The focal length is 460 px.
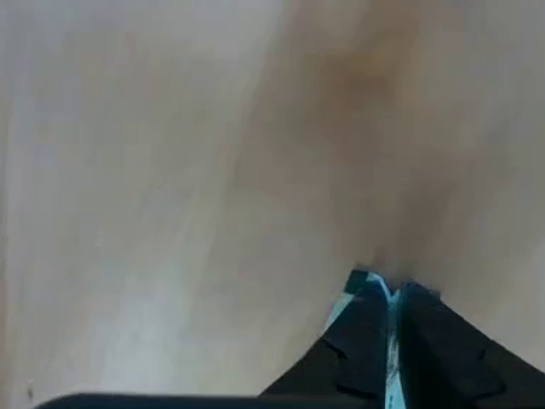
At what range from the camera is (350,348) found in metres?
0.07

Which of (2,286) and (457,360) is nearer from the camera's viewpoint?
(457,360)

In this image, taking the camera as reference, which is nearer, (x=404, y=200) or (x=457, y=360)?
(x=457, y=360)

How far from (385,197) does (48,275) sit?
0.265ft

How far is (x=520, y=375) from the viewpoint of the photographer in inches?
2.25

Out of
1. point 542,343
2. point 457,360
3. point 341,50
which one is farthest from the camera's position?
point 542,343

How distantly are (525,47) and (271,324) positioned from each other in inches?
3.24

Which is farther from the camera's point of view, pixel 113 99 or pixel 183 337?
pixel 183 337

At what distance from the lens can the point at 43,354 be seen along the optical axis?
0.12 metres

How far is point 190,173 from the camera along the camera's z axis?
0.10m

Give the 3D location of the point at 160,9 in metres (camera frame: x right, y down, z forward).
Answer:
(-0.019, -0.035, 0.086)

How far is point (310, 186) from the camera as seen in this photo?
0.10 meters

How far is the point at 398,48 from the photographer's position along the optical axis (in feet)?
0.27

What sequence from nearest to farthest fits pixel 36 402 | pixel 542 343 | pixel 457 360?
pixel 457 360, pixel 542 343, pixel 36 402

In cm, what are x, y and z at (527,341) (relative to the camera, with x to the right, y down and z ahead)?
(6.4, 3.4, 10.6)

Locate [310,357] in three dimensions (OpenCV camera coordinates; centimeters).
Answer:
(0.6, 2.3, 6.7)

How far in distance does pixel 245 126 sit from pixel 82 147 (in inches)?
1.36

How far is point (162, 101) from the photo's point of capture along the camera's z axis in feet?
0.31

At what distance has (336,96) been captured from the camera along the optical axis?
3.46 inches

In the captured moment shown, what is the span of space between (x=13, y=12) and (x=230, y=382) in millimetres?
95

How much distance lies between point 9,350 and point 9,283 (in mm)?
22

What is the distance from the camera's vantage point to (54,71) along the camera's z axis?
0.09 metres
